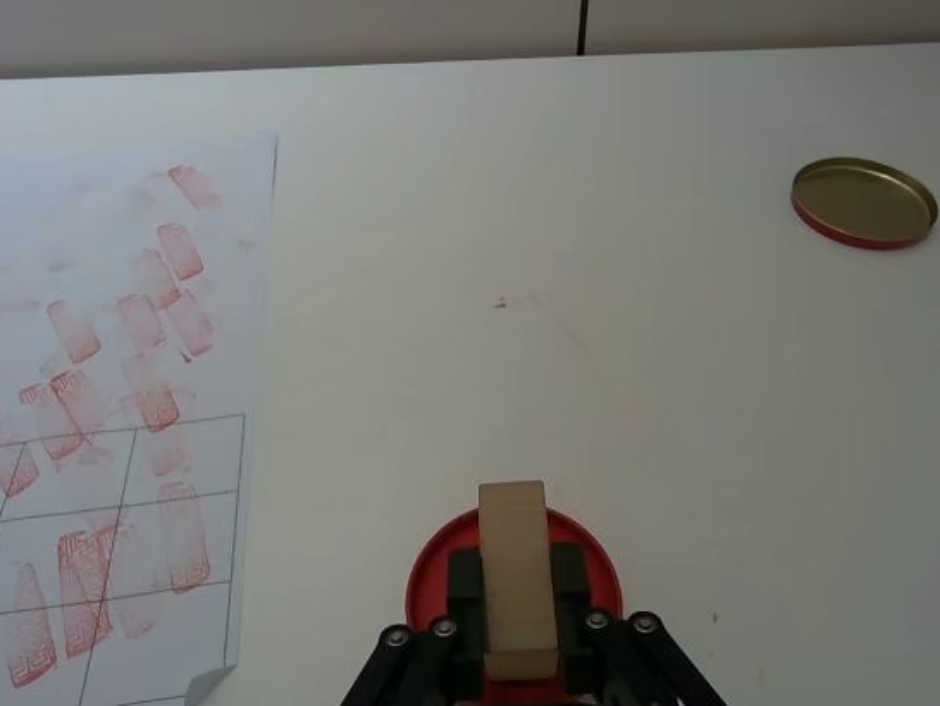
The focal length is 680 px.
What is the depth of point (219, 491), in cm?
24.2
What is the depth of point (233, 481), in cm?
24.4
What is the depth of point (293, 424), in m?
0.259
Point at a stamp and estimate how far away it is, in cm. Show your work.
Location: (517, 565)
Edge pixels: (484, 583), (551, 580)
Apparent size = sqrt((551 - 484)^2 + (583 - 580)^2) = 67 px
Real size: about 1.6 cm
Depth = focal length * real size / apparent size = 680 * 1.6 / 67 = 16.2 cm
